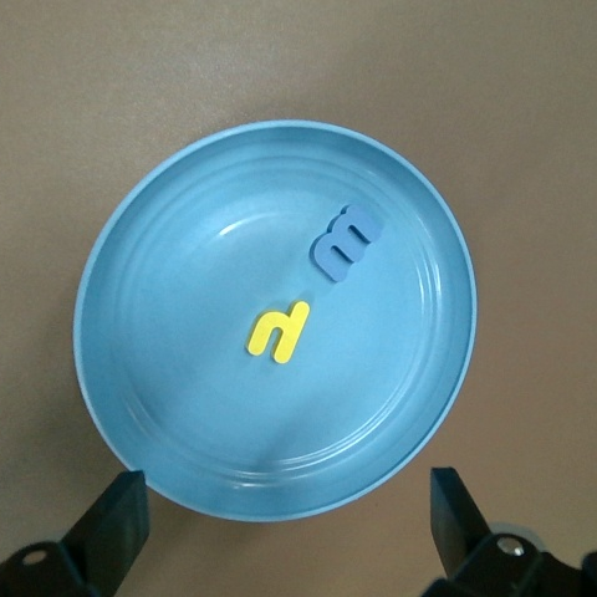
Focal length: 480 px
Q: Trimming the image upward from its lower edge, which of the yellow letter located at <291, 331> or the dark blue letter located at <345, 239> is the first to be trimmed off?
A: the yellow letter
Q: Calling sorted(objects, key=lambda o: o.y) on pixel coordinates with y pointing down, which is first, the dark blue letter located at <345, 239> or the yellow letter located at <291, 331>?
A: the dark blue letter
